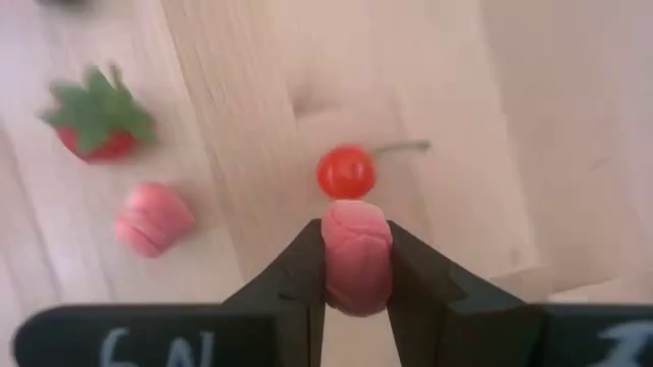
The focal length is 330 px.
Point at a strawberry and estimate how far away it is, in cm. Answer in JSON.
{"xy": [100, 122], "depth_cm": 13.2}
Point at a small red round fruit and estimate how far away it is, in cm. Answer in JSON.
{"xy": [345, 166], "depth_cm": 13.9}
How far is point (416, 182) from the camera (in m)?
0.157
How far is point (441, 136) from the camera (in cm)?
15.5
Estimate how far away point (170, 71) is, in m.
0.161
